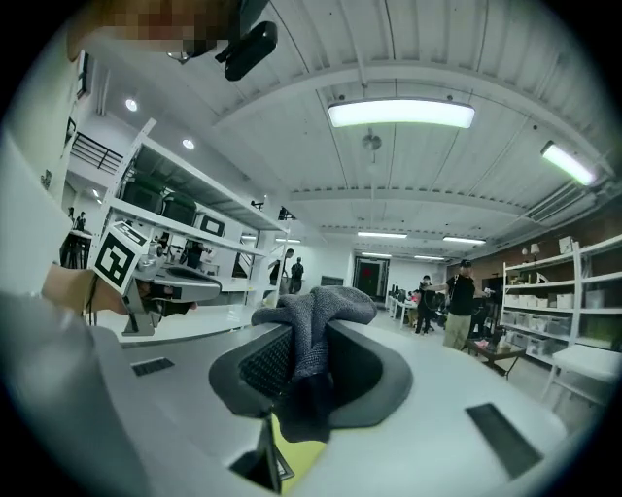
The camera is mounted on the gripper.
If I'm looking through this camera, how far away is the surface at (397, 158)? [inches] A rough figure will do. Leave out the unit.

65

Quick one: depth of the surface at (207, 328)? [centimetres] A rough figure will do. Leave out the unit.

109

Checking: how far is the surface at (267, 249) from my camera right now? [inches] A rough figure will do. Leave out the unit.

97

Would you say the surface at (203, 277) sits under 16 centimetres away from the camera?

no

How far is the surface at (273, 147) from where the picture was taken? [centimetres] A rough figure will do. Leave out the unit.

184

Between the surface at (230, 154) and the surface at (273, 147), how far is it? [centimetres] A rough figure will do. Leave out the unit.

64

